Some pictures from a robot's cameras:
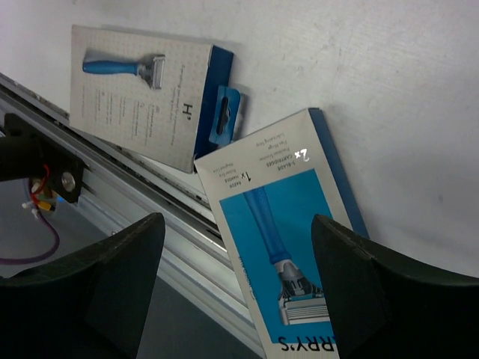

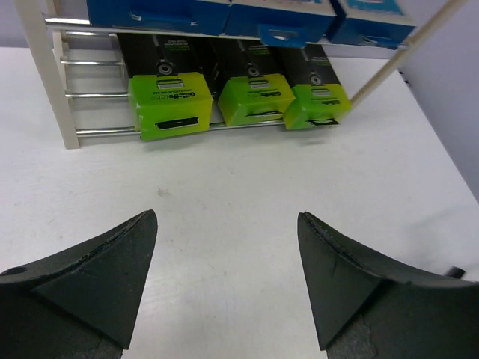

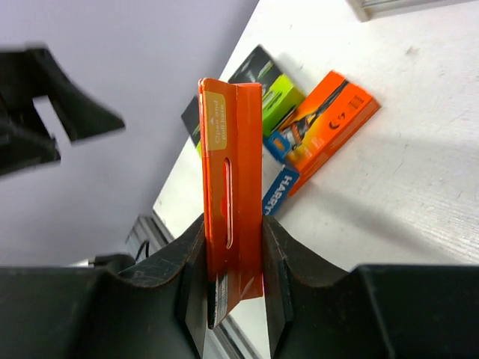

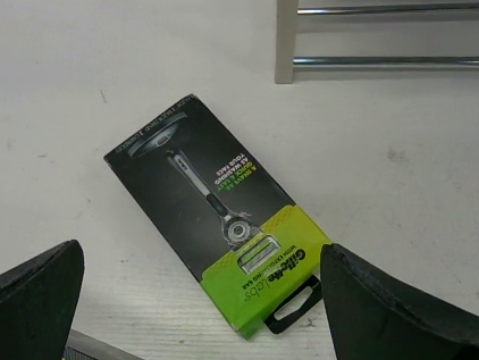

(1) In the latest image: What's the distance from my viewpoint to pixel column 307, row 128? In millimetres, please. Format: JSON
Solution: {"estimate_mm": 432}
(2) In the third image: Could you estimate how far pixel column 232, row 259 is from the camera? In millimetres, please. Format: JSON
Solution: {"estimate_mm": 125}
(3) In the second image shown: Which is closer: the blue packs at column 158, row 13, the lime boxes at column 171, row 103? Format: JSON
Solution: {"estimate": "blue packs"}
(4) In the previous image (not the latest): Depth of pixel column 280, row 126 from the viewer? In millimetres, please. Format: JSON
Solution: {"estimate_mm": 473}
